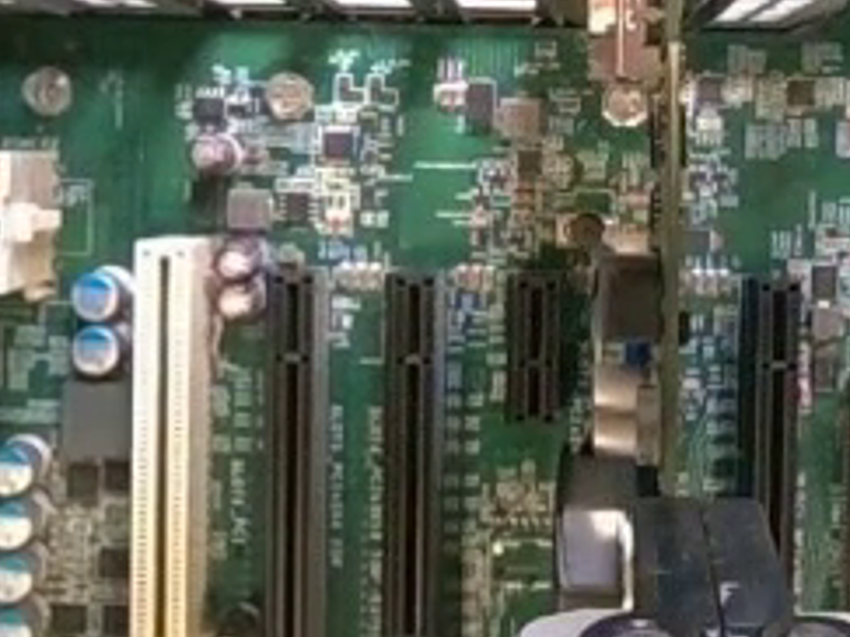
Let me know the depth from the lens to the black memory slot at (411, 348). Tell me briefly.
0.236 metres, roughly.

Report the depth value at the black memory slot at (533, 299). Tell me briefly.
That's 0.237 metres.

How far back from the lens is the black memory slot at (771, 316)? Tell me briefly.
Roughly 0.236 metres.

